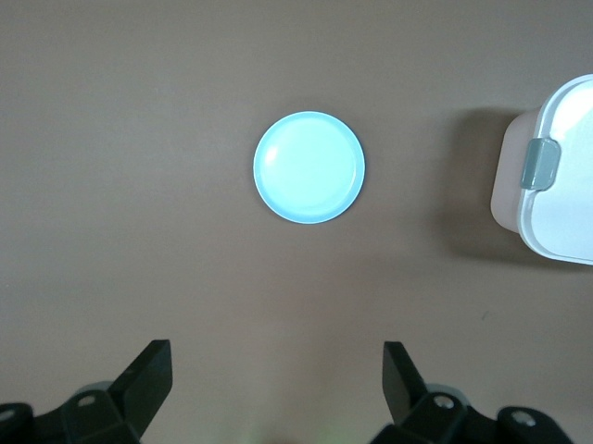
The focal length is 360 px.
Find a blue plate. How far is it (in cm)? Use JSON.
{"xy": [309, 159], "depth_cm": 61.0}
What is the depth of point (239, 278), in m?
0.650
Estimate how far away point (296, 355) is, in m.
0.668
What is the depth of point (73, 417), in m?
0.097
